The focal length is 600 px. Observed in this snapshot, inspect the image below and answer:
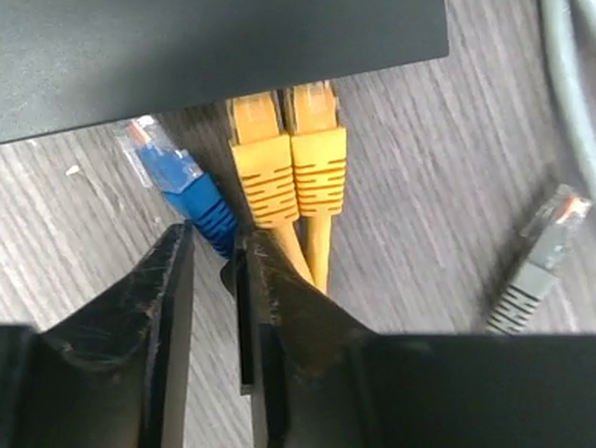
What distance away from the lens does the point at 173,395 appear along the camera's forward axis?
0.10 meters

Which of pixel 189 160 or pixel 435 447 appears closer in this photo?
pixel 435 447

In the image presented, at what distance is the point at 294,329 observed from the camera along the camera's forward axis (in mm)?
84

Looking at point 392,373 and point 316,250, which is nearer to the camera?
point 392,373

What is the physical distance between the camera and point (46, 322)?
155mm

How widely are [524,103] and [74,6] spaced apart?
0.382ft

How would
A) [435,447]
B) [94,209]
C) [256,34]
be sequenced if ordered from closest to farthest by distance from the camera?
[435,447] < [256,34] < [94,209]

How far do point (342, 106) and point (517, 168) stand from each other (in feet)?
0.17

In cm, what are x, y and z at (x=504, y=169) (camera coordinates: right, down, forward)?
(5.5, -1.5, 16.8)

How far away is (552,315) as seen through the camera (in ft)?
0.61

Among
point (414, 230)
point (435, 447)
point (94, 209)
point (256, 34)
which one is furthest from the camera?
point (414, 230)

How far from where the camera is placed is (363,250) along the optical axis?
0.549 ft

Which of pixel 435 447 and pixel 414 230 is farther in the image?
pixel 414 230

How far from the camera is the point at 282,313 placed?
9.1cm

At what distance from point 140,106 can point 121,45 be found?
1.3cm

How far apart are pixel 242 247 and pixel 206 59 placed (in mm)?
45

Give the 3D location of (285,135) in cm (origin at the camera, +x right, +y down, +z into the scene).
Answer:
(-0.3, -2.0, 13.4)

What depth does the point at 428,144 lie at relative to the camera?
0.529ft

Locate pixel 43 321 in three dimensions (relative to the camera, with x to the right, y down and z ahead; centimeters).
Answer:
(-6.7, 2.6, 15.5)

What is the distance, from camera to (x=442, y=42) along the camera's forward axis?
0.13 meters

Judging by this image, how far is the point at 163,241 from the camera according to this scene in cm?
12.8

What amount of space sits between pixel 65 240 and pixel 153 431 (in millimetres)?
89

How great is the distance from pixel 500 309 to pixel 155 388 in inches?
4.67
